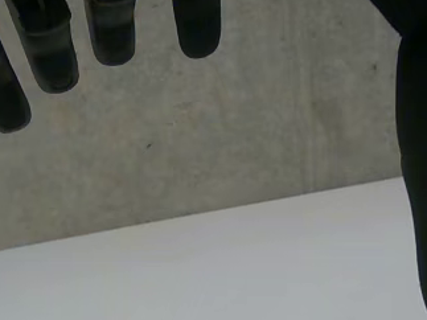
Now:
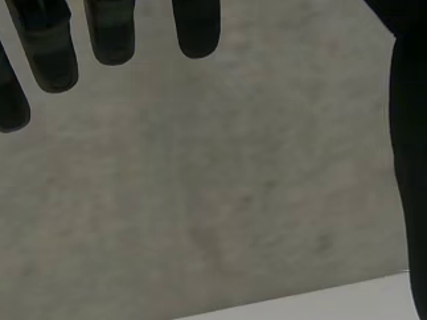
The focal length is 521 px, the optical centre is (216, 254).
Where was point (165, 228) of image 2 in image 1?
[287, 99]
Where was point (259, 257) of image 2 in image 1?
[383, 131]
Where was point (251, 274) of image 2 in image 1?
[374, 150]
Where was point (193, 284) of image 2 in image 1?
[314, 160]
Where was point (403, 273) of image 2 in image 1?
out of view
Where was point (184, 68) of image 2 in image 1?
out of view
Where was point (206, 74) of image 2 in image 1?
out of view
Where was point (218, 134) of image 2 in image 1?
out of view
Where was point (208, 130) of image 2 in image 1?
out of view
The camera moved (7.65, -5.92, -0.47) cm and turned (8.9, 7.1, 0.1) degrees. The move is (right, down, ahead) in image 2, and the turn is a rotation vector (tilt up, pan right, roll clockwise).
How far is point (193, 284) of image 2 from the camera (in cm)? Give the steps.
Match in image 1: (314, 160)
Lens distortion: small
Corrected for the turn = (314, 160) rotated by (-8.9, -7.1, -0.1) degrees = (247, 243)
Disparity in x = 247 − 193 = 54 px
Pixels from centre = 247 − 216 = 31 px
Depth = (focal length × move right − pixels from centre × move ahead) / disparity = (521 × 7.65 − 31 × (-0.47)) / 54 = (3985.65 − (-14.57)) / 54 = 4000.22 / 54 = 74.1 cm
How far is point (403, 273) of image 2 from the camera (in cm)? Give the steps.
Match in image 1: out of view, so can't triangulate
Depth by eye ≈ 82.4 cm
